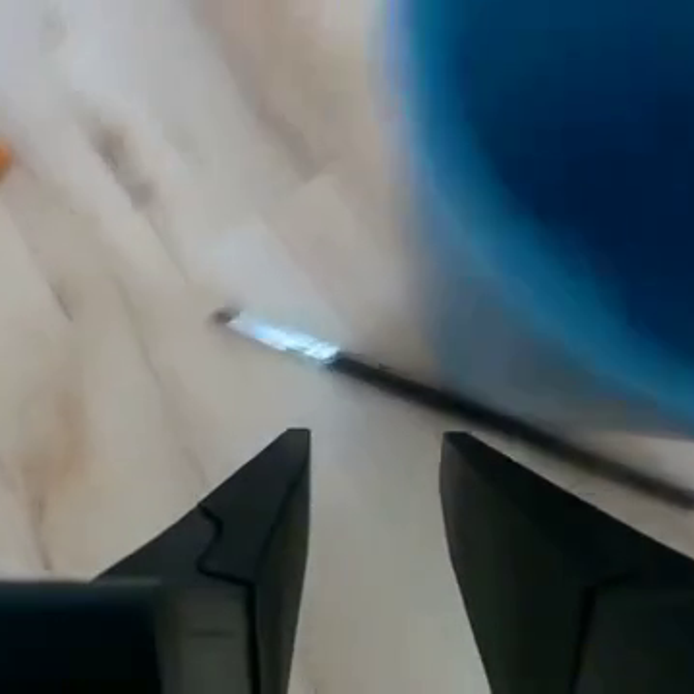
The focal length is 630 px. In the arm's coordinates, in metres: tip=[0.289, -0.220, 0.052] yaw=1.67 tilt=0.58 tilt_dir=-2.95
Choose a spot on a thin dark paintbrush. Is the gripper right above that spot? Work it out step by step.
Thin dark paintbrush: pixel (453, 406)
Spot straight below the gripper: (369, 466)
Offset right in the picture ≈ 0.024 m
Offset up in the picture ≈ 0.016 m
Picture right, in the arm's axes = (cos(yaw), sin(yaw)) = (cos(1.67), sin(1.67)) = (-0.099, 0.995)
Picture up, in the arm's axes = (-sin(yaw), cos(yaw)) = (-0.995, -0.099)
Move = offset right * picture right + offset up * picture up = 0.024 * (-0.099, 0.995) + 0.016 * (-0.995, -0.099) = (-0.018, 0.022) m
Goal = tip + move = (0.289, -0.220) + (-0.018, 0.022) = (0.271, -0.198) m
Length of the move = sqrt((-0.018)^2 + 0.022^2) = 0.028 m
Lined up (within 0.02 m)? 0.028 >= 0.02, so no
